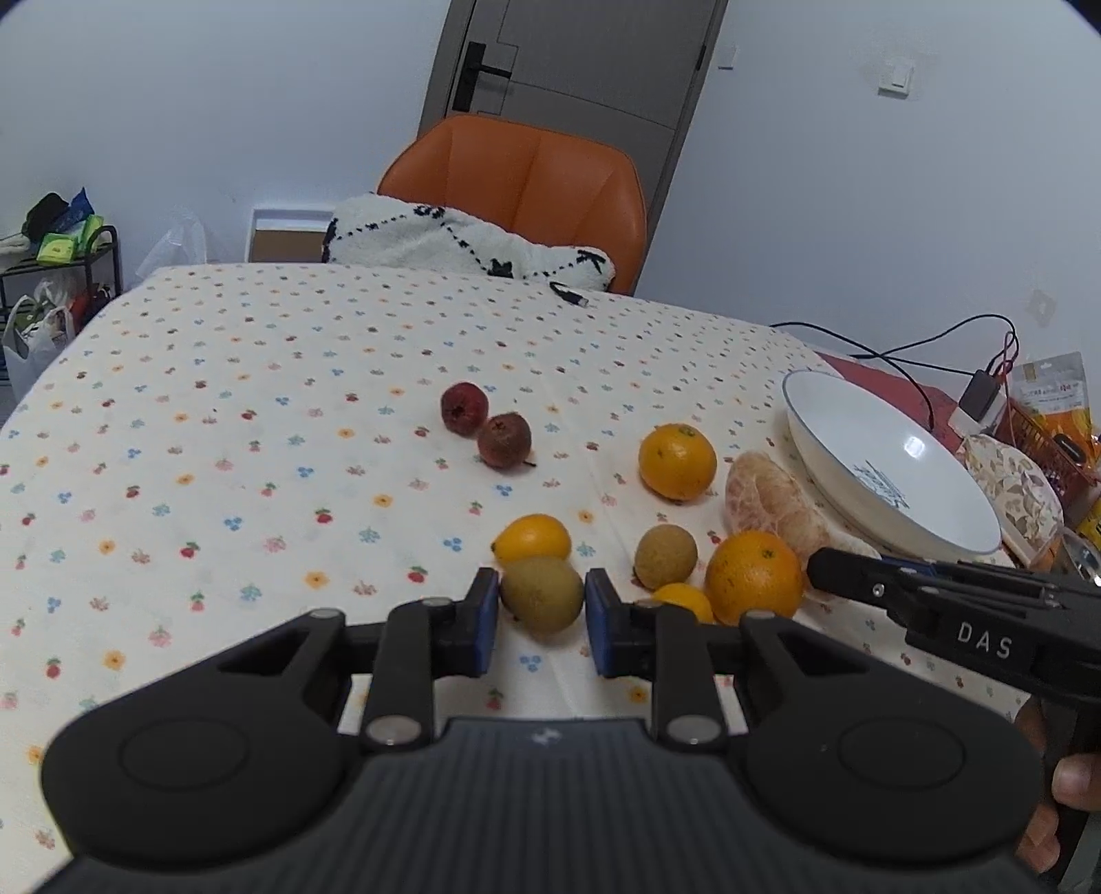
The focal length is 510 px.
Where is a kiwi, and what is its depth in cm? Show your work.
Position in the image: (541, 588)
Edges: (542, 556), (542, 633)
Size in pixels = 633 - 556 = 77 px
Actual size: about 2.6 cm
Depth = focal length * actual size / size in pixels = 510 * 2.6 / 77 = 17.2 cm
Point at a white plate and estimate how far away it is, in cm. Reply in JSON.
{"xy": [869, 457], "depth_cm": 36.1}
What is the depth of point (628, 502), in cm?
24.8
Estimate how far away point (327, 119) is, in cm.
120.7
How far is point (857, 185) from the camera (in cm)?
92.5
